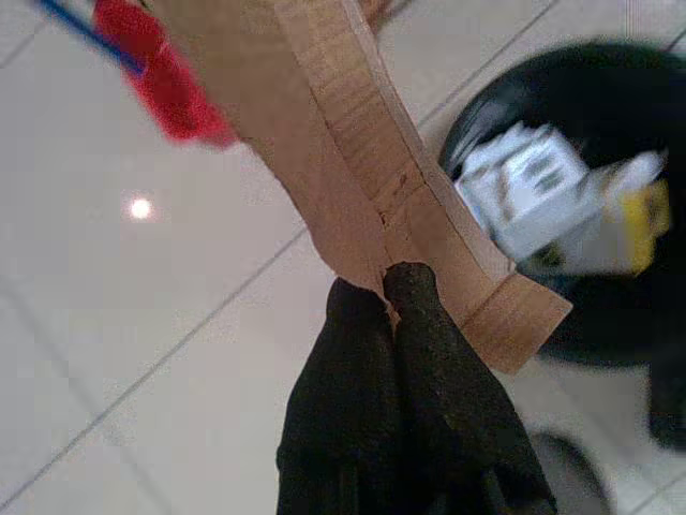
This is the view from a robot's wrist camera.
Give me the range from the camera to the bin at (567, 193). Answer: Approx. 432 millimetres.
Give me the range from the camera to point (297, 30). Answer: Approx. 135 millimetres.
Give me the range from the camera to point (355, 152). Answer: Approx. 150 millimetres.
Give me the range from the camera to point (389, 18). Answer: Approx. 610 millimetres.
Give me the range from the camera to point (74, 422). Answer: Approx. 753 millimetres.
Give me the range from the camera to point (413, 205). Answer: Approx. 159 millimetres.
